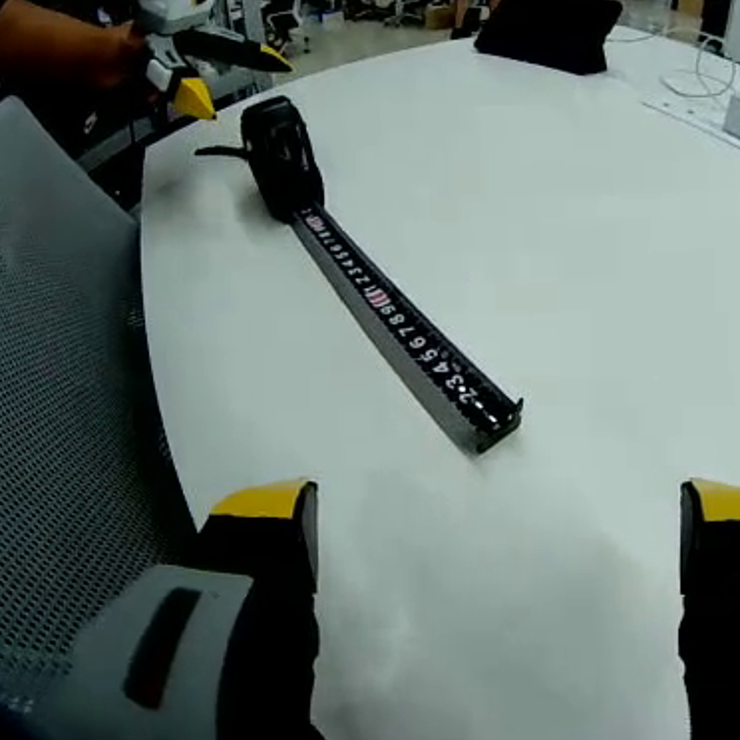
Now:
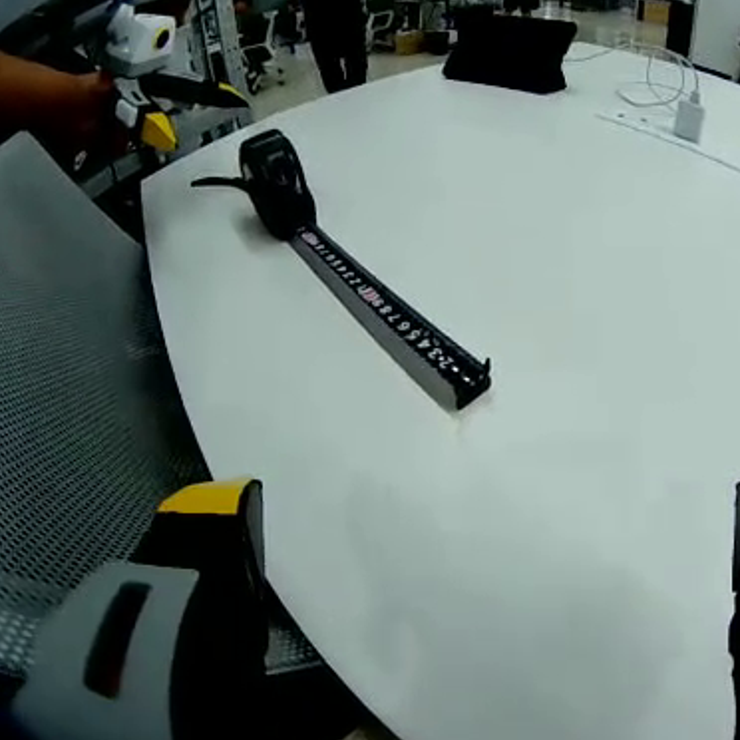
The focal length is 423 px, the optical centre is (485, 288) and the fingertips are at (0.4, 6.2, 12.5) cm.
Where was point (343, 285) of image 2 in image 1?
[347, 284]
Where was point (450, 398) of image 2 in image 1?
[471, 439]
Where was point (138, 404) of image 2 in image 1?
[116, 414]
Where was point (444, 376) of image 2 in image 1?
[464, 413]
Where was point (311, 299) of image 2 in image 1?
[310, 297]
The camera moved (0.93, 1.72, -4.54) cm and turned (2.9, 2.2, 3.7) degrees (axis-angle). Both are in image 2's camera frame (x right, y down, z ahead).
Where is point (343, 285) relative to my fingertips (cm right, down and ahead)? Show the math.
Match in image 1: (347, 284)
Lens distortion: small
Without the rotation = (347, 284) rotated by (-2.9, -2.2, -3.7) degrees = (329, 315)
Parallax in y = 315 − 285 = 30 px
Pixels from centre = 315 − 288 = 27 px
Depth = (focal length × move down − pixels from centre × move ahead) / parallax = (423 × 1.72 − 27 × (-4.54)) / 30 = (727.56 − (-122.58)) / 30 = 850.14 / 30 = 28.3 cm
Right of the camera ≈ -9.9 cm
Down from the camera ≈ -0.2 cm
Offset = (right, down, depth) − fingertips = (-9.9, -0.2, 28.3) − (0.4, 6.2, 12.5) = (-10.3, -6.4, 15.8) cm
Between the fingers? no
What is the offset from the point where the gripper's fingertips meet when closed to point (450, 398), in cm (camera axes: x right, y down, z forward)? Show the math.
Match in image 1: (471, 439)
Lens distortion: small
Without the rotation = (471, 439) rotated by (-2.9, -2.2, -3.7) degrees = (465, 465)
Parallax in y = 465 − 398 = 67 px
Pixels from centre = 465 − 288 = 177 px
Depth = (focal length × move down − pixels from centre × move ahead) / parallax = (423 × 1.72 − 177 × (-4.54)) / 67 = (727.56 − (-803.58)) / 67 = 1531.14 / 67 = 22.9 cm
Right of the camera ≈ -1.9 cm
Down from the camera ≈ 6.1 cm
Offset = (right, down, depth) − fingertips = (-1.9, 6.1, 22.9) − (0.4, 6.2, 12.5) = (-2.3, -0.1, 10.4) cm
Between the fingers? no
